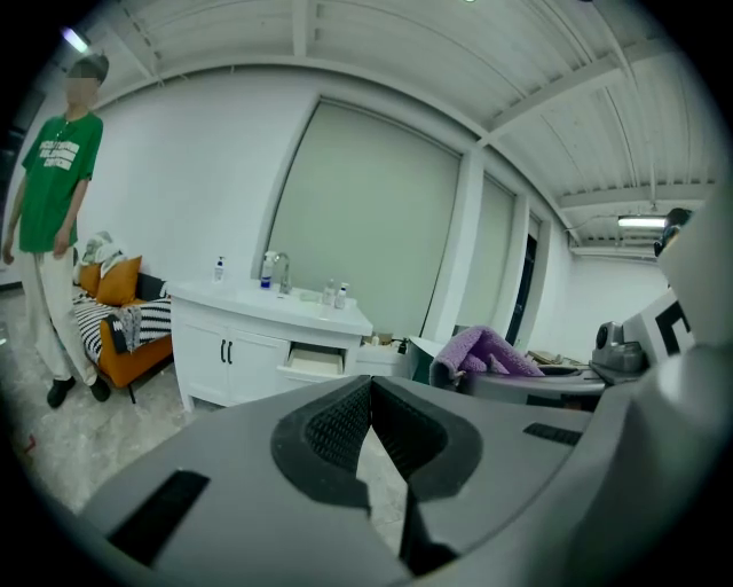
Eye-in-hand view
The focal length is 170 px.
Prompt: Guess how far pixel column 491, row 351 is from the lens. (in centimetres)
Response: Roughly 11.8 centimetres.

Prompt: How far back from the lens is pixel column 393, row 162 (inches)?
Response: Estimated at 53.2 inches.

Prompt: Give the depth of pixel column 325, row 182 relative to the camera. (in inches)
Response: Around 48.9 inches.

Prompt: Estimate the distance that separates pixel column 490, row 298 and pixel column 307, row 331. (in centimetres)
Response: ~212.5 centimetres

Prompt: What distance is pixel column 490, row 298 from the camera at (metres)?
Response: Depth: 1.888 metres.

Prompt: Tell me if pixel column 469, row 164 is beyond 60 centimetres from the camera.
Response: yes

